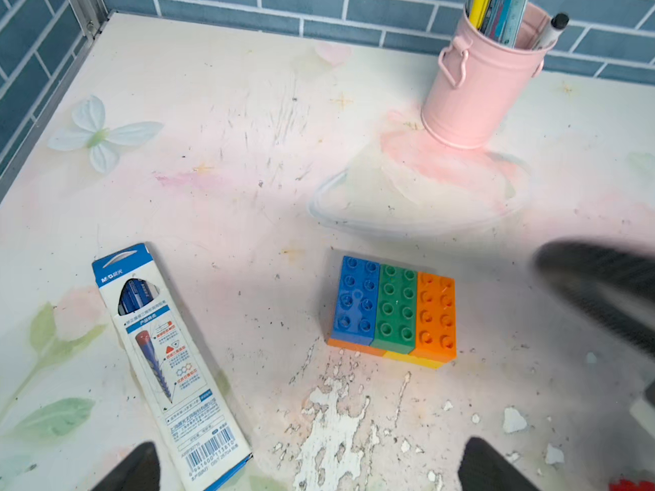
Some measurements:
Relative to the gripper, the green brick at (397, 278) is on the right.
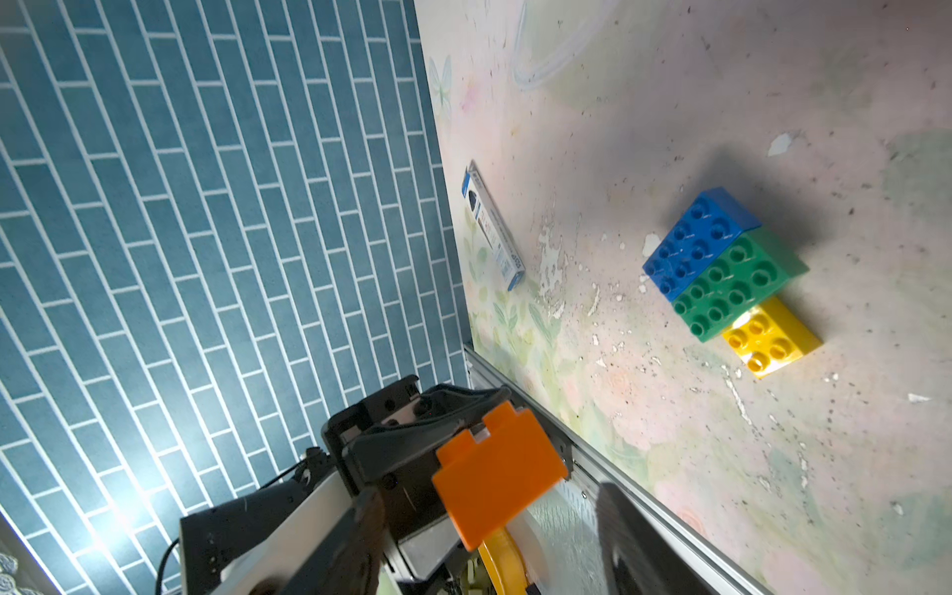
Relative to the gripper, the green brick at (755, 267) is on the right.
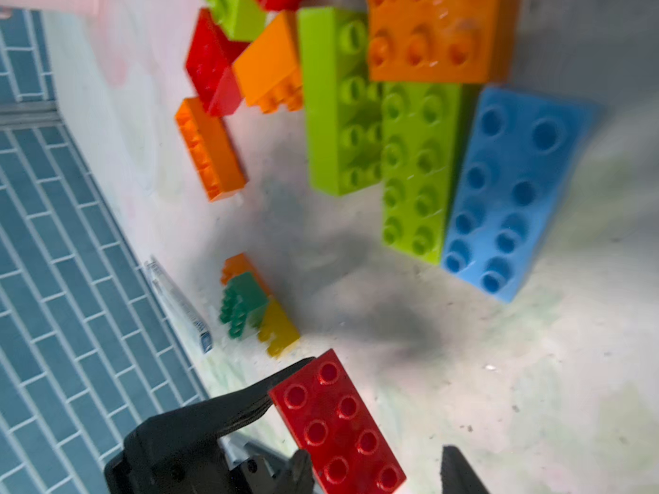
Relative to the gripper, the orange brick at (441, 27) is on the right.
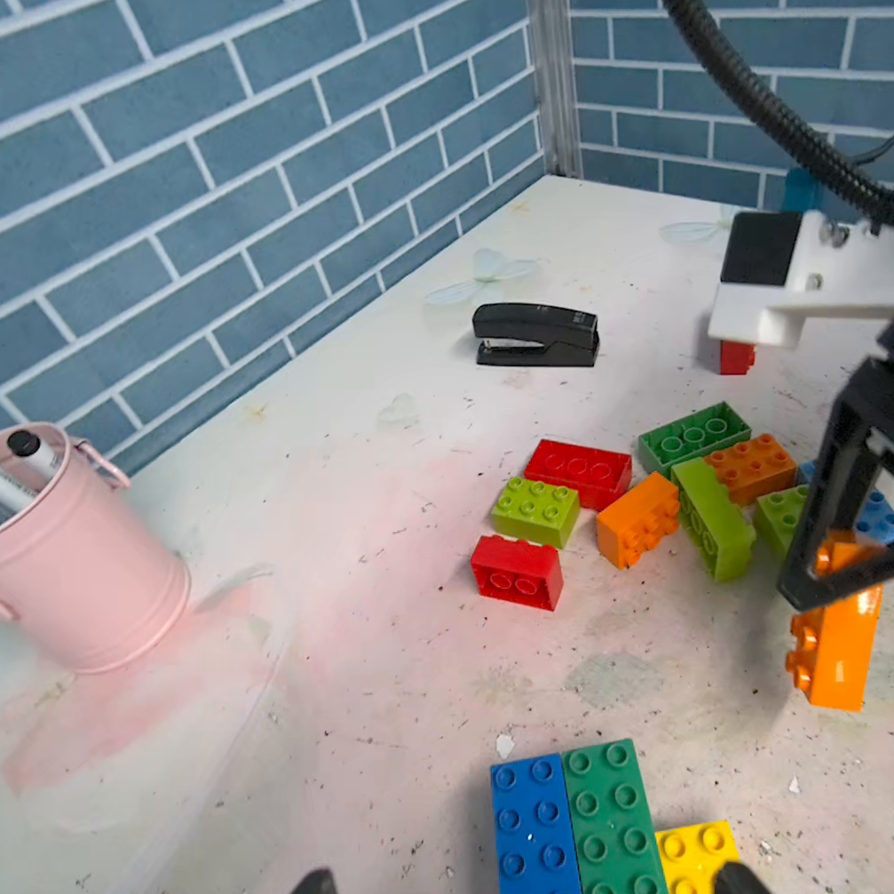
Relative to the gripper, the orange brick at (754, 468) is on the right.
